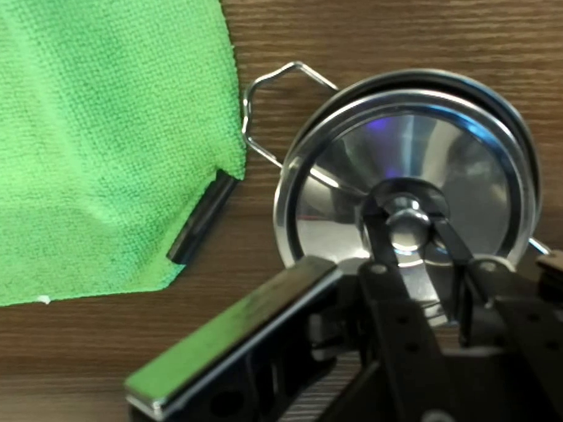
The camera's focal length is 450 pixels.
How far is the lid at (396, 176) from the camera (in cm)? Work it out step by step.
Actual size ≈ 9.7 cm
Edge pixels: (281, 177), (532, 175)
Size in the image = √((532 - 281)² + (177 - 175)²) = 251 px
Distance from the camera = focal length · actual size / size in the image = 450 · 9.7 / 251 = 17.4 cm
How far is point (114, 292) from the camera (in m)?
0.222
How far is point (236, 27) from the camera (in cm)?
17.9
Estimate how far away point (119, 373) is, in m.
0.246
